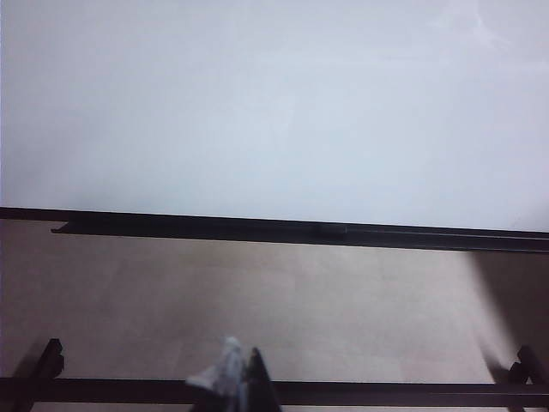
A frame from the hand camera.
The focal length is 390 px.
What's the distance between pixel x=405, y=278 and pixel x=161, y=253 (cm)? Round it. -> 95 cm.
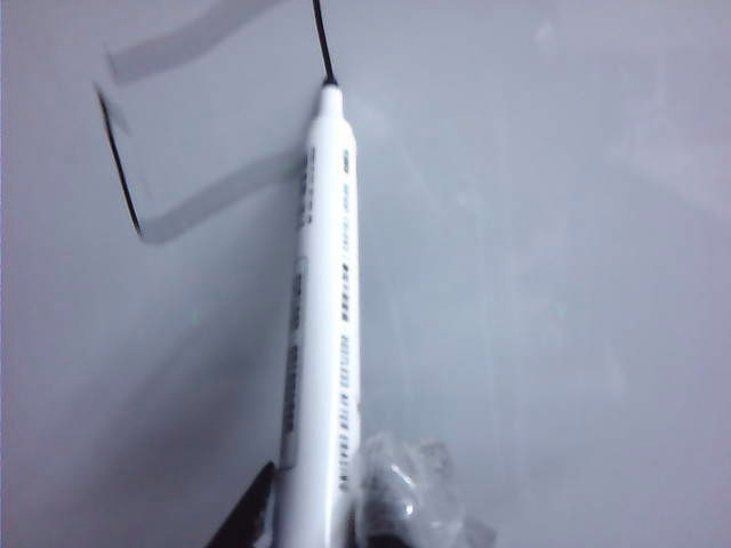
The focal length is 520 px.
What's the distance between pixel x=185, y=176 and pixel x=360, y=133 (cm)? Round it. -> 6 cm.
